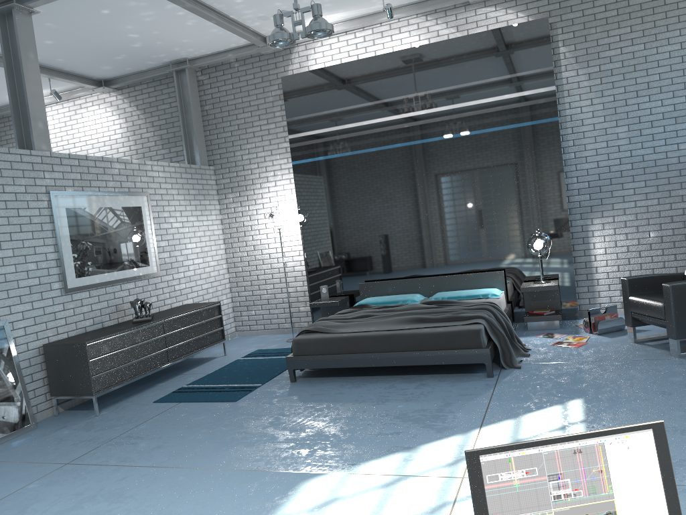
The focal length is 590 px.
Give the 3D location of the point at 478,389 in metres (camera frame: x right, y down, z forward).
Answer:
(1.09, 1.06, 4.76)

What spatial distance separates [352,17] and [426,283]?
136 inches

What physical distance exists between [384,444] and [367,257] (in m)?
4.12

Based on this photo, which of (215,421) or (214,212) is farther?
(214,212)

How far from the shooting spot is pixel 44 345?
5.48m

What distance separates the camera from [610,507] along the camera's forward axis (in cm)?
108

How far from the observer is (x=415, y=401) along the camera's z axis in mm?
4656

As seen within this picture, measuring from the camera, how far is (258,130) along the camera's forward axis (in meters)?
8.30

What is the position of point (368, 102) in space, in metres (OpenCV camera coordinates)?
(0.32, -1.97, 7.58)

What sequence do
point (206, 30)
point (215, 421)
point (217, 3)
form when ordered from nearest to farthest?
point (215, 421) → point (217, 3) → point (206, 30)

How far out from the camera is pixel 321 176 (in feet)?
25.9

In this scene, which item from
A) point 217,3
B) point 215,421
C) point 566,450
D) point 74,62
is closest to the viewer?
point 566,450

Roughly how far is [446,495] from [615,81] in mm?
5502

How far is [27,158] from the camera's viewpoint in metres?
5.58

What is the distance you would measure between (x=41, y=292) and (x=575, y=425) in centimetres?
474

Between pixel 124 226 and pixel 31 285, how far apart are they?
1.41 m

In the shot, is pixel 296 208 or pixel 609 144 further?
pixel 296 208

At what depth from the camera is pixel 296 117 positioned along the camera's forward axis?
26.0 ft

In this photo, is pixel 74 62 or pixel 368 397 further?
pixel 74 62

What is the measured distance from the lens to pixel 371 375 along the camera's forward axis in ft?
18.4

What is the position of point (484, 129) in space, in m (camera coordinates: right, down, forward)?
(1.70, -1.54, 7.11)

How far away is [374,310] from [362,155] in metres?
2.25

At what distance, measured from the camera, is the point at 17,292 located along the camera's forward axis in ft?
17.6
